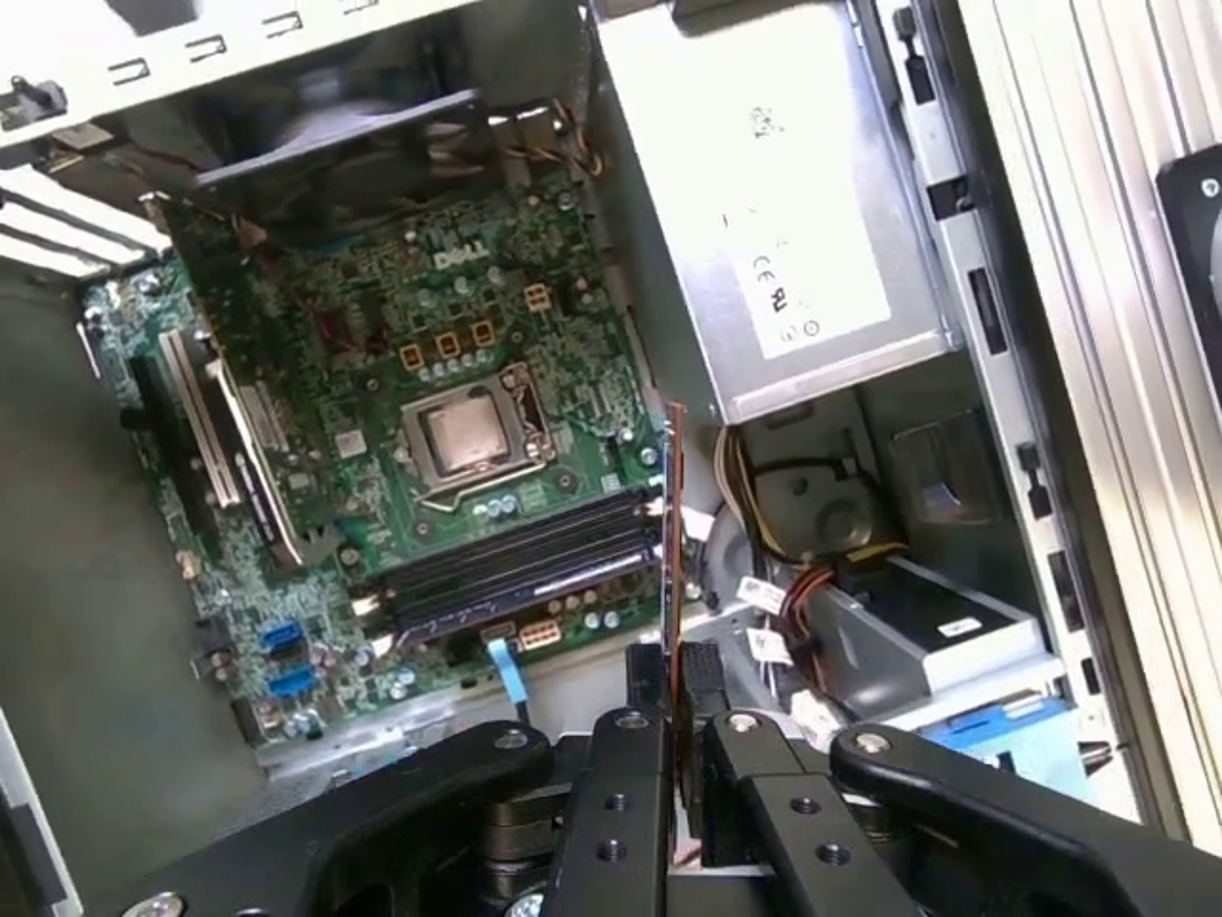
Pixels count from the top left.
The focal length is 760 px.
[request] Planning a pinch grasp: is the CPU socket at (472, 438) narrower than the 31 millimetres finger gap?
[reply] No
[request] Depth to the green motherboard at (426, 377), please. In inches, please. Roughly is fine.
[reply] I'd say 14 inches.
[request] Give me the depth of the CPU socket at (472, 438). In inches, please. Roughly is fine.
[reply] Maybe 15 inches.
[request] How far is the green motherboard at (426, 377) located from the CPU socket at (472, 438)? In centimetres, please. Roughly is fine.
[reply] I get 4 centimetres.
